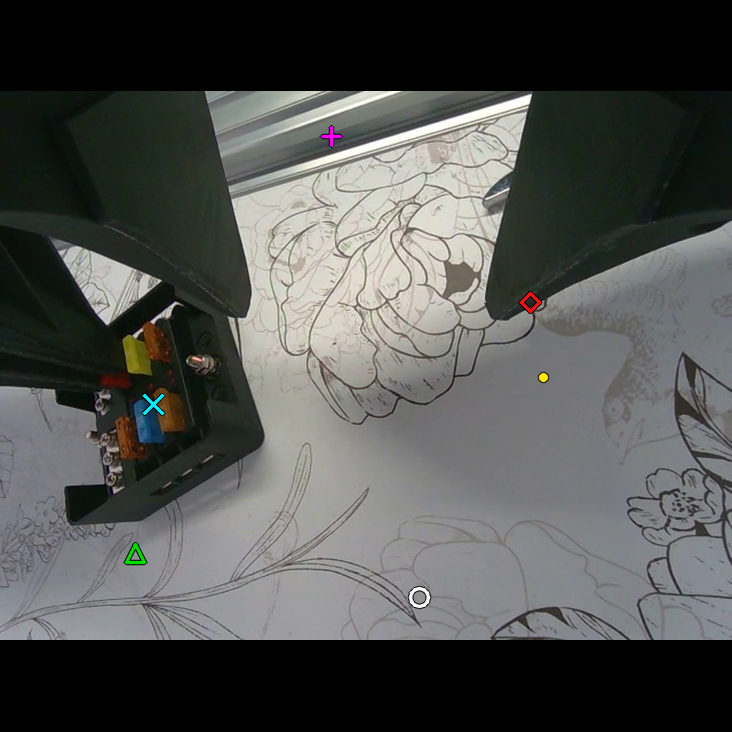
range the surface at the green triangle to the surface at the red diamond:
212 mm
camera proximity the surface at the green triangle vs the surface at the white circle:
the surface at the white circle
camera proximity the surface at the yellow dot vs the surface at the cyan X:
the surface at the yellow dot
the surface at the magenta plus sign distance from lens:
236 mm
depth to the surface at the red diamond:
126 mm
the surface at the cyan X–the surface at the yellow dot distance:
158 mm
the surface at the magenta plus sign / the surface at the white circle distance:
220 mm
